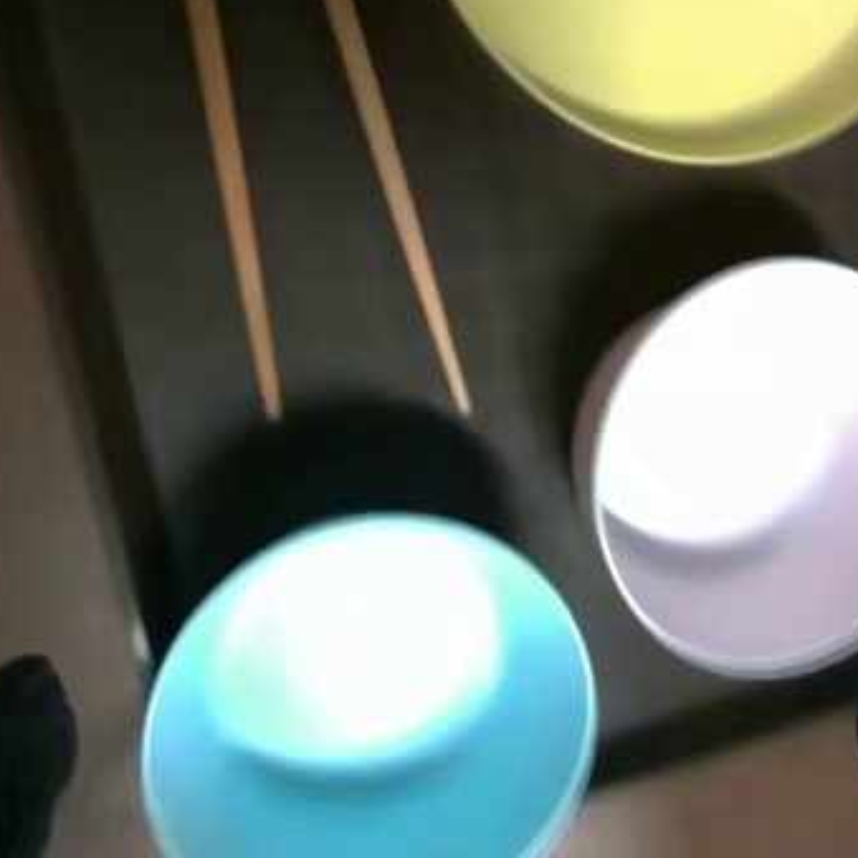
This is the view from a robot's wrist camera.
In the image, is the round yellow plate at [709, 51] down or up with respect to the light blue bowl at [373, 717]? up
In this image, would the light blue bowl at [373, 717] be right or left of the round yellow plate at [709, 51]? left
fingertips short of the light blue bowl at [373, 717] after moving the gripper 20 cm forward? True or false? False.
